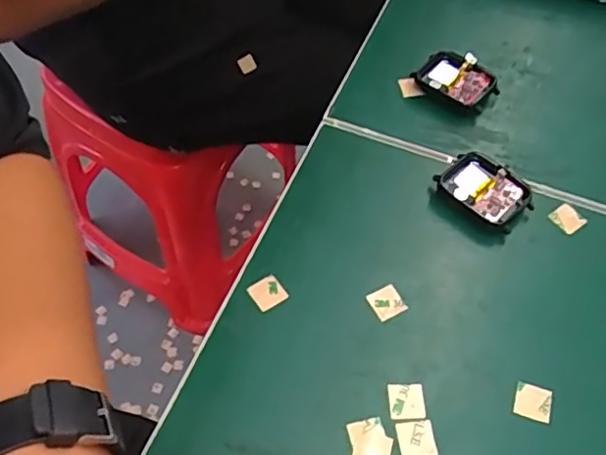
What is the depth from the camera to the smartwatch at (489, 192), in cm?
32.3
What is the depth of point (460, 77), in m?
0.357
